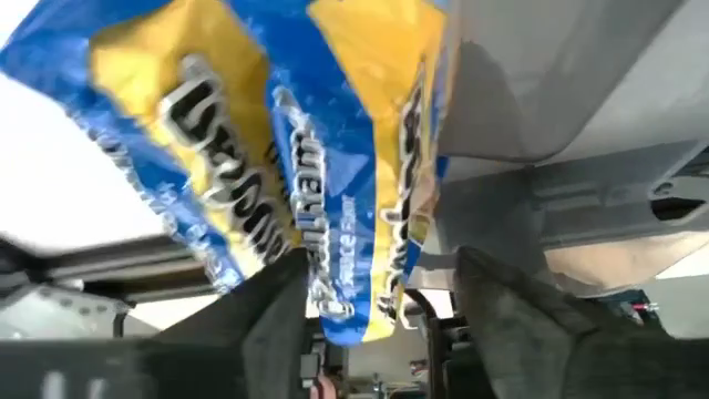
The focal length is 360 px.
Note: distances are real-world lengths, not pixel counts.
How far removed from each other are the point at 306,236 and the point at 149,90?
0.050 meters

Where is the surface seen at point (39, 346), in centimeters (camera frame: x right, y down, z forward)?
(-3.1, 1.4, 3.4)

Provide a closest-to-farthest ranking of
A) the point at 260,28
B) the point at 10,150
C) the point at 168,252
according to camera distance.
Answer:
1. the point at 260,28
2. the point at 10,150
3. the point at 168,252

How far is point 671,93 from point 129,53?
0.758ft

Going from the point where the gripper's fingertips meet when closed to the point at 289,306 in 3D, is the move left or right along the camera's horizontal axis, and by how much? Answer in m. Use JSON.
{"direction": "left", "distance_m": 0.025}

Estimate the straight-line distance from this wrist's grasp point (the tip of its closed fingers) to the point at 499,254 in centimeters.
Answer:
9.6

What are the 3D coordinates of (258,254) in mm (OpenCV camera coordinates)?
(-28, 15, 103)

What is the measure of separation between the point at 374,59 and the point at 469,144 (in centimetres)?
15.0

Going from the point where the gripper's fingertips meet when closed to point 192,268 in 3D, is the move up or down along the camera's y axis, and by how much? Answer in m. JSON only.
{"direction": "down", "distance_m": 0.034}

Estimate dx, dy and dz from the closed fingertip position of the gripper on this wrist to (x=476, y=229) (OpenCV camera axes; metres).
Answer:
(0.054, -0.004, 0.084)

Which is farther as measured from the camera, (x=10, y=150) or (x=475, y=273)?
(x=10, y=150)

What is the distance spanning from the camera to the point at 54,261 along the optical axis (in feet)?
0.949

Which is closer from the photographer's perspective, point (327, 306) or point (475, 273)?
point (475, 273)

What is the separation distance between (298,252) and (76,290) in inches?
12.23

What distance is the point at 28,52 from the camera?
0.064 meters

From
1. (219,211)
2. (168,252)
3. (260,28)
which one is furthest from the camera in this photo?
(168,252)

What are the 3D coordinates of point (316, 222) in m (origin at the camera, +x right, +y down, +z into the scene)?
(-0.011, 0.005, 0.091)

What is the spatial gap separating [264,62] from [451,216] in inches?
6.25

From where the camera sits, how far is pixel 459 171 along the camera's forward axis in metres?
0.220

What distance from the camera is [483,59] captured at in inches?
6.35

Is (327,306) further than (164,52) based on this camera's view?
Yes

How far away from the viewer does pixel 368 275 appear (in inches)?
4.15

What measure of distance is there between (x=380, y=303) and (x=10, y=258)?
0.319 metres

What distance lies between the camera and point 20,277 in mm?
277

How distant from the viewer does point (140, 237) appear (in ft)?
0.903

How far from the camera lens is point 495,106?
7.17 inches

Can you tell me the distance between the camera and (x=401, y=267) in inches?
4.16
